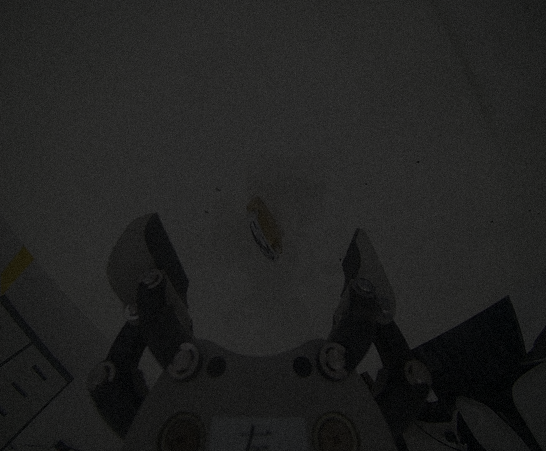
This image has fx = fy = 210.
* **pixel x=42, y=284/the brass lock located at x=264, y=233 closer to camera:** brass lock located at x=264, y=233
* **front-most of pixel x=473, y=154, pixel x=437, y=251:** pixel x=473, y=154
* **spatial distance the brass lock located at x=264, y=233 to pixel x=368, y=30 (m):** 0.171
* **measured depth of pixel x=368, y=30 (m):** 0.140
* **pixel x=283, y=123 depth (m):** 0.164
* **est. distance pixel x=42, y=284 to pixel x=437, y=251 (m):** 1.843
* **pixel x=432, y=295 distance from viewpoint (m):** 0.198
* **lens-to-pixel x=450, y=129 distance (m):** 0.154
